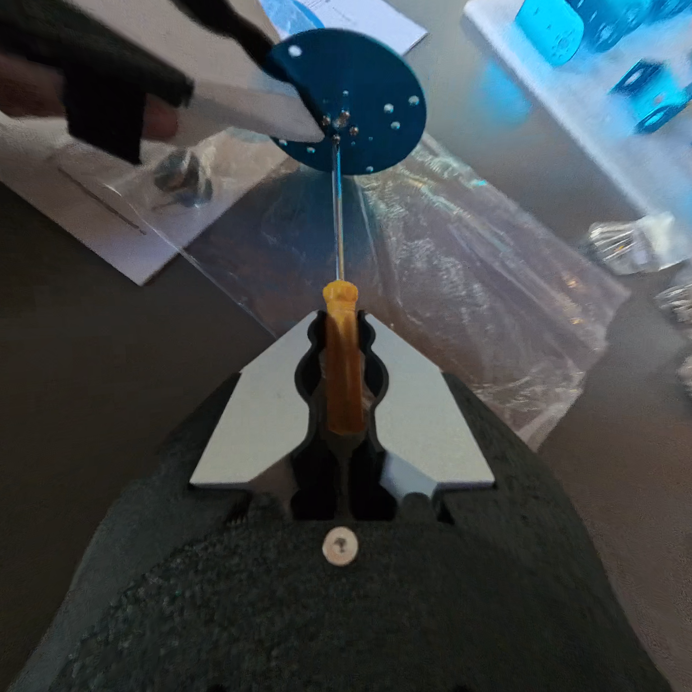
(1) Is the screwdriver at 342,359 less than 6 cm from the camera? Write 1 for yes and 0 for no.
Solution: 0
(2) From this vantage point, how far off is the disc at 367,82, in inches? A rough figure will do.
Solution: 5 in
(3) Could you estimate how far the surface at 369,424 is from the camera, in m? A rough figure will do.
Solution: 0.08 m
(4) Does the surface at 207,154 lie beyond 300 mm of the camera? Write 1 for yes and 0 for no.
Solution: 0
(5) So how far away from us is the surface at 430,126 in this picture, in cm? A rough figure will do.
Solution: 20 cm
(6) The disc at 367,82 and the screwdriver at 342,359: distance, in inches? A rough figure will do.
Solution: 4 in
